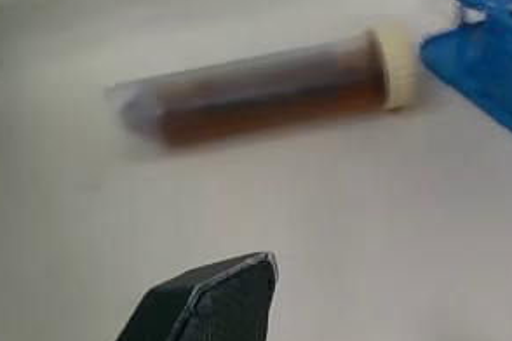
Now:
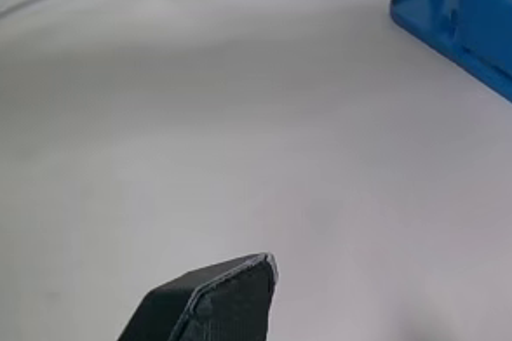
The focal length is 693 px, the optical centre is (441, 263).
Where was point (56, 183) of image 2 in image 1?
[121, 212]
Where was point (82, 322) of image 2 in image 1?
hidden
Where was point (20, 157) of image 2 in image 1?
[88, 187]
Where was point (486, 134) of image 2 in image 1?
[503, 174]
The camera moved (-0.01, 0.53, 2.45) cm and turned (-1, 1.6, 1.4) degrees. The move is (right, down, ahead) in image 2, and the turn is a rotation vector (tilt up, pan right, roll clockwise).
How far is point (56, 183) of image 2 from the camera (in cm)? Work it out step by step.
Same point in image 1: (121, 212)
Lens distortion: too large to triangulate
Depth ≈ 20.5 cm
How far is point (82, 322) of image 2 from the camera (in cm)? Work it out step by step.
Same point in image 1: hidden, so can't triangulate
Depth ≈ 17.1 cm
